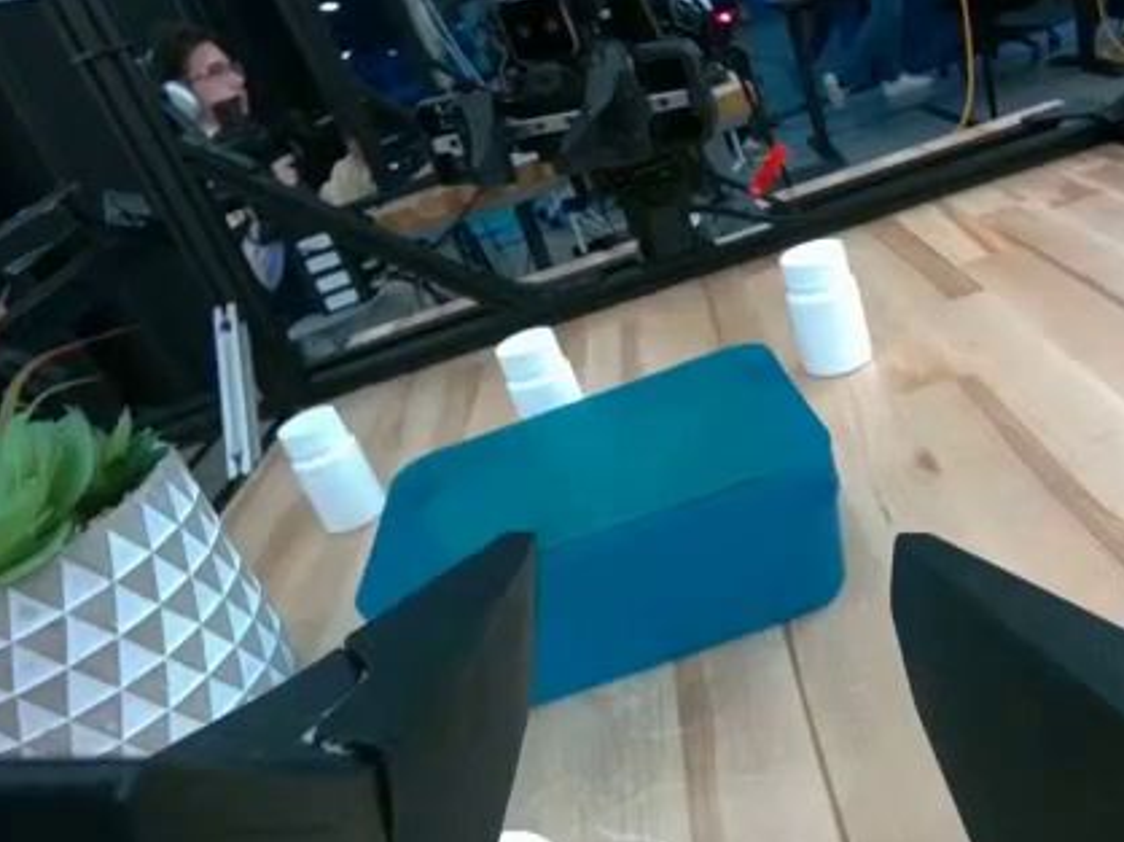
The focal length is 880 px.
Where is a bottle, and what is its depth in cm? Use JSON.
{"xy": [329, 464], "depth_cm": 51.0}
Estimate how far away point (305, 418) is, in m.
0.52
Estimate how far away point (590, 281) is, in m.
0.76
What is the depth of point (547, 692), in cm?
33.9
